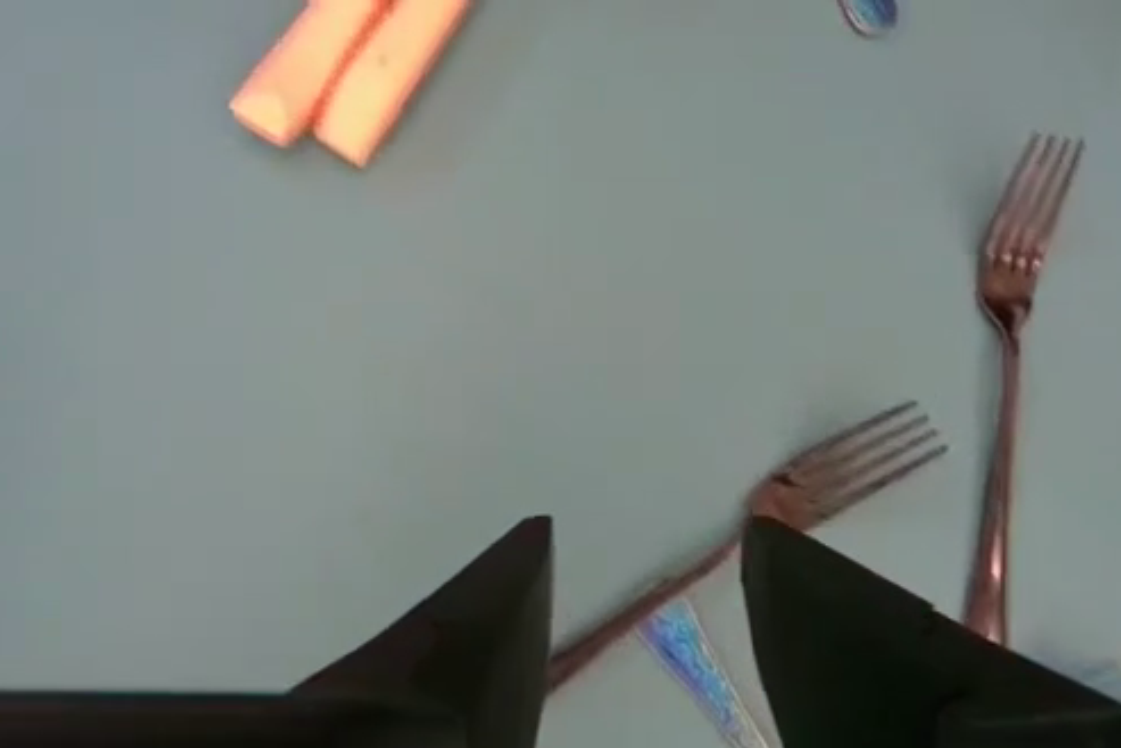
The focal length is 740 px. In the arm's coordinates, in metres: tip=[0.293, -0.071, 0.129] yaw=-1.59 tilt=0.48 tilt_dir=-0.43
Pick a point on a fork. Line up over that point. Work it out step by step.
Fork: at (1022, 223)
Going straight down, the gripper lands at: (525, 511)
Offset right in the picture: about 0.190 m
Offset up in the picture: about 0.108 m
Picture right, in the arm's axes = (cos(yaw), sin(yaw)) = (cos(-1.59), sin(-1.59)) = (-0.019, -1.000)
Picture up, in the arm's axes = (-sin(yaw), cos(yaw)) = (1.000, -0.019)
Move = offset right * picture right + offset up * picture up = 0.190 * (-0.019, -1.000) + 0.108 * (1.000, -0.019) = (0.104, -0.192) m
New position = tip + move = (0.293, -0.071) + (0.104, -0.192) = (0.397, -0.263) m
Distance to move = sqrt(0.104^2 + (-0.192)^2) = 0.218 m
Lined up to begin with (within 0.02 m)? 0.218 >= 0.02, so no
